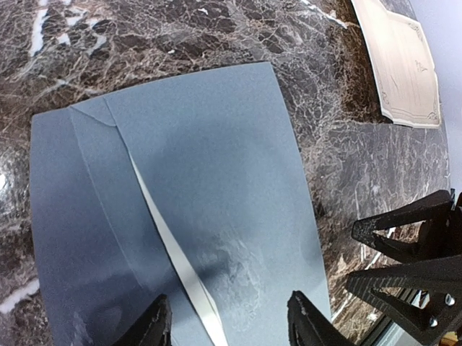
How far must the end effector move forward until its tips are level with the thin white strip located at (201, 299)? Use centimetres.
1.5 centimeters
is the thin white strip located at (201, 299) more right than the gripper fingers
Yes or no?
no
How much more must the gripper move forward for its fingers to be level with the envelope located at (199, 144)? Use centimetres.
4.7 centimeters
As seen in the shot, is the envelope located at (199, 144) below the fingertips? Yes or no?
no
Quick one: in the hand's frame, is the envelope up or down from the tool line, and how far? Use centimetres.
5.3 centimeters up
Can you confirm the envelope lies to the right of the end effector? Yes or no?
no
